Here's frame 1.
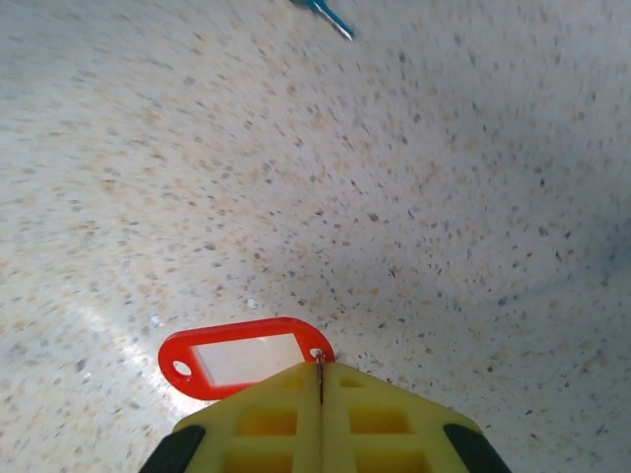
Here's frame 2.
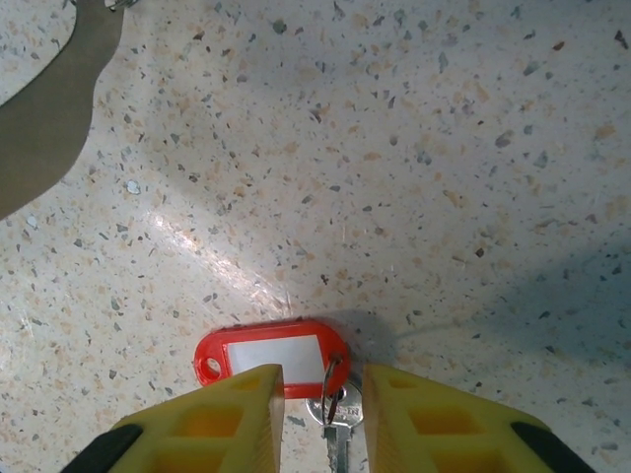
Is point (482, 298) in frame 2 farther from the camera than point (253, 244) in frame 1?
No.
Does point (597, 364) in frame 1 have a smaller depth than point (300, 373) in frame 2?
No.
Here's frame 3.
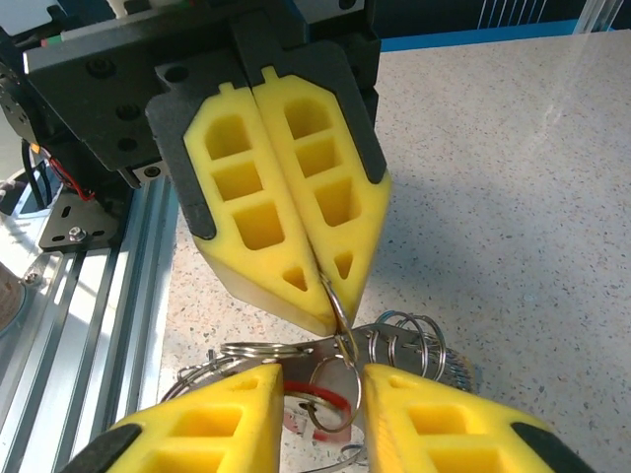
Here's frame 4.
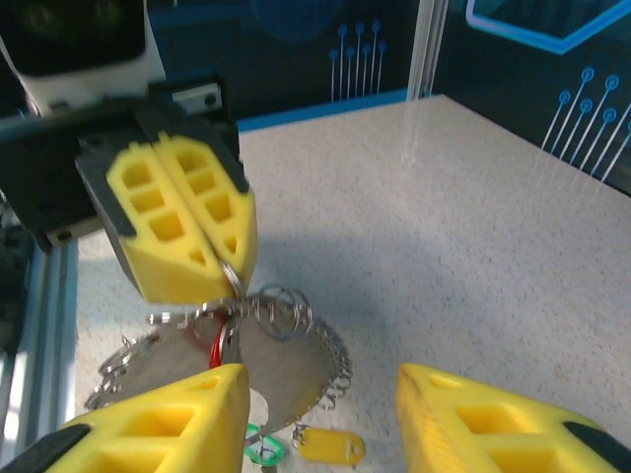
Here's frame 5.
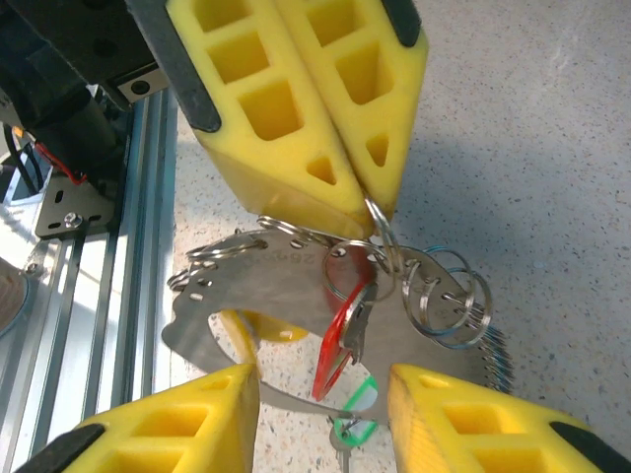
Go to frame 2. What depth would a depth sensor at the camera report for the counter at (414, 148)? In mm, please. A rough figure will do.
~95 mm.
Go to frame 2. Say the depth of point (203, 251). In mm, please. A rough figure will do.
~113 mm.
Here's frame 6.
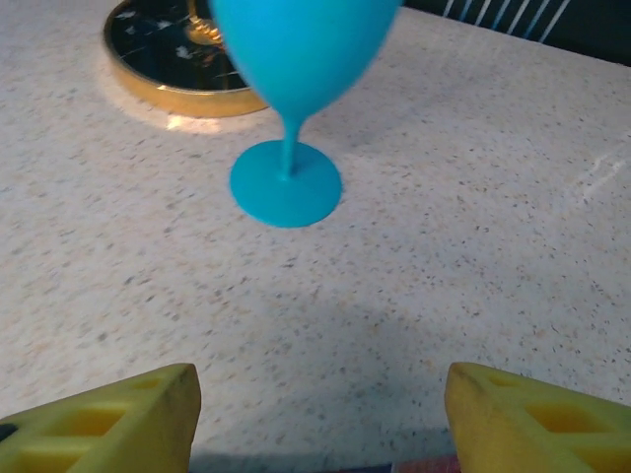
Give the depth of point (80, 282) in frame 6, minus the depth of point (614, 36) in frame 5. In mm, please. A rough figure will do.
-262 mm.
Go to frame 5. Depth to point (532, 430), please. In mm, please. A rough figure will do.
~61 mm.
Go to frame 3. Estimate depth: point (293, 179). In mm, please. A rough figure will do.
~95 mm.
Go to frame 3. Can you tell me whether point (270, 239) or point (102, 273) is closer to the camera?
Point (270, 239).
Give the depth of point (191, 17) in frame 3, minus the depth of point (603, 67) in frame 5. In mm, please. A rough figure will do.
-328 mm.
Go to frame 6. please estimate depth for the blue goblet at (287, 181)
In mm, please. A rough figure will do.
~251 mm.
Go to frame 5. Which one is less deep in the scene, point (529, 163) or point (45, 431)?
Point (45, 431).
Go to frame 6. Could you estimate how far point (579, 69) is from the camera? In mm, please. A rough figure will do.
~395 mm.
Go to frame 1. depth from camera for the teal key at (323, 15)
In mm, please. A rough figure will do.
~176 mm.
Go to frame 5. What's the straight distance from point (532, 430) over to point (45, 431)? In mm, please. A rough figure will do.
~294 mm.
